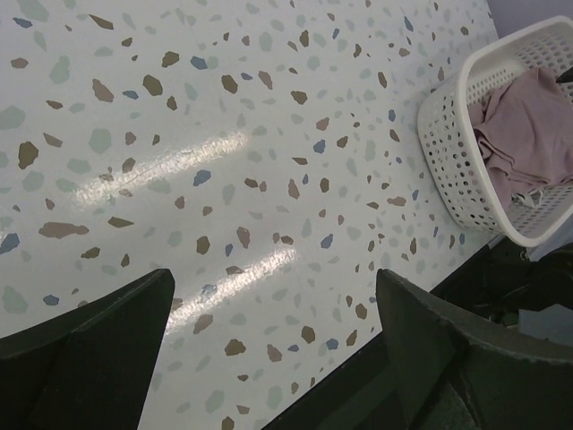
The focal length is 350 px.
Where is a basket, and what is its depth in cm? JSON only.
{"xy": [543, 45], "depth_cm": 53.2}
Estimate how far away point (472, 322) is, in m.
0.09
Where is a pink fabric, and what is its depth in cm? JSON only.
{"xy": [522, 124], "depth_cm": 47.9}
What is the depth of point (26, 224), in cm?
25.0
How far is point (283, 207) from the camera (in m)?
0.35
